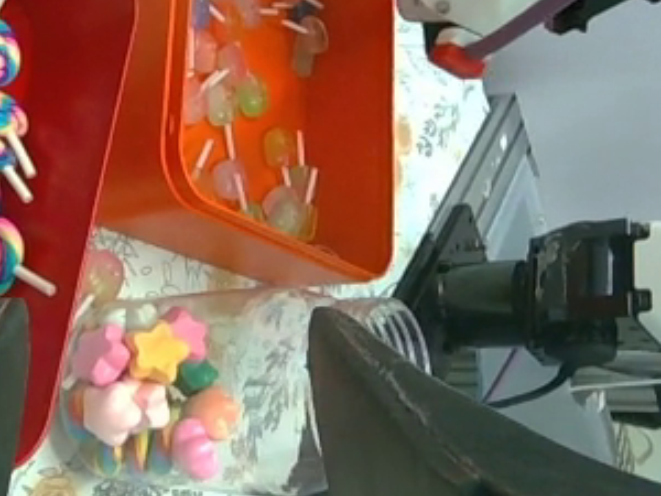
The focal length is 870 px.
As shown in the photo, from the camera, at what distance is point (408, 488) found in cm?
9.0

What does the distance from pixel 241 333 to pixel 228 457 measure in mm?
43

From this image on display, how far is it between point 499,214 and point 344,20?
1.139 feet

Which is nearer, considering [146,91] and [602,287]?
[146,91]

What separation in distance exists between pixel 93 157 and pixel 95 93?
2.8cm

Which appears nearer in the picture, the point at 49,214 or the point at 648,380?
the point at 49,214

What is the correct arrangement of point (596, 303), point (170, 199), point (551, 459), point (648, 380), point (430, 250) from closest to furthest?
point (551, 459)
point (170, 199)
point (596, 303)
point (430, 250)
point (648, 380)

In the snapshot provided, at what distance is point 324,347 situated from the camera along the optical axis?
0.14 m

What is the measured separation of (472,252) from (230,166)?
33.6 centimetres

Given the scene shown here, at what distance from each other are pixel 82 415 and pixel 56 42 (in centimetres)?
14.2

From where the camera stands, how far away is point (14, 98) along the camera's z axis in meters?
0.31

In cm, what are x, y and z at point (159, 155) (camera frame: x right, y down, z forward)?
(-6.4, -3.5, 31.8)

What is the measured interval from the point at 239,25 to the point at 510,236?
1.432ft

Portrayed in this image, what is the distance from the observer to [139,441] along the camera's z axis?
311mm

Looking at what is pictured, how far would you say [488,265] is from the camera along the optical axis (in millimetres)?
641

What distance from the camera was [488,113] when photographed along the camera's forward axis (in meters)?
0.83

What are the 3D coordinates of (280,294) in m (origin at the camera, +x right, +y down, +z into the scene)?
(-0.018, 0.016, 0.309)

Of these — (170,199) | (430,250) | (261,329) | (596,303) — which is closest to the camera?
(261,329)

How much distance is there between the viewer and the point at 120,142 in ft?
1.08

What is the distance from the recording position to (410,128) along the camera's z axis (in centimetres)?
65.7

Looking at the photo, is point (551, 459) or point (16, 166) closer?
point (551, 459)

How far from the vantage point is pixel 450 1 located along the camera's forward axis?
13.79 inches

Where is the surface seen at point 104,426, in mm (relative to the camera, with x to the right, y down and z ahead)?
(-82, 65, 309)
